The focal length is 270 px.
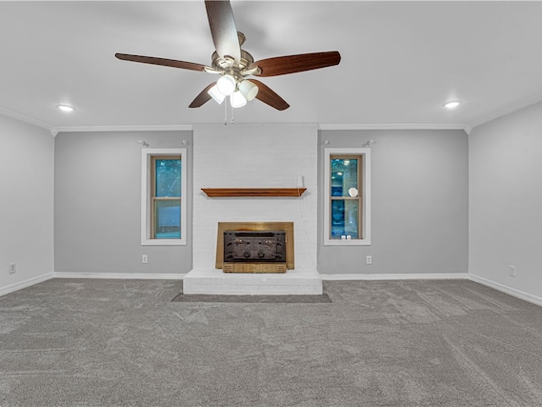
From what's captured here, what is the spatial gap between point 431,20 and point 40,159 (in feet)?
16.8

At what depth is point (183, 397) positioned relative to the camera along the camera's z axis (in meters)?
1.66

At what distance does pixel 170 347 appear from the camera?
2.23 metres

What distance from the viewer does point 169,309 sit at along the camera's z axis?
3.04 meters

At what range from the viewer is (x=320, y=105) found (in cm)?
338

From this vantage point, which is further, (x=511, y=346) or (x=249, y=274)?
(x=249, y=274)

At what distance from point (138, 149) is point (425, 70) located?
402 cm

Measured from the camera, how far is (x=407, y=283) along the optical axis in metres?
4.04

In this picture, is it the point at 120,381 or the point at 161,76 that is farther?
the point at 161,76

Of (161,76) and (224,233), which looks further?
(224,233)

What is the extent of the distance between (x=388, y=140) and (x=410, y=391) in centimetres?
352

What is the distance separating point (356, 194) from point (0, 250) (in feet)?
16.6

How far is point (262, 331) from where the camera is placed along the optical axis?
252 cm

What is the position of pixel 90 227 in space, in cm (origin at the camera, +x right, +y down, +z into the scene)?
(-290, 38, 434)

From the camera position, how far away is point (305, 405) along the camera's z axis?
1.60 metres

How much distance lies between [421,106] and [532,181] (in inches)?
61.0

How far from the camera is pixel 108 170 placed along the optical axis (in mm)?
4348

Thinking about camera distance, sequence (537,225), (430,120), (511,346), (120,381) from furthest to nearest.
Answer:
1. (430,120)
2. (537,225)
3. (511,346)
4. (120,381)

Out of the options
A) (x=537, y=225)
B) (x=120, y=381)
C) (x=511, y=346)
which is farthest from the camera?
(x=537, y=225)

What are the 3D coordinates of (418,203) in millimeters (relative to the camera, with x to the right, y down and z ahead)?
(2331, 0, 4291)

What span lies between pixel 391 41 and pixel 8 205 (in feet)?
15.8

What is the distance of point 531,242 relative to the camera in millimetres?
3240

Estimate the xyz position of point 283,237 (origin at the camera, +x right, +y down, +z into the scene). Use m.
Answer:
(0.17, 0.49, 3.86)
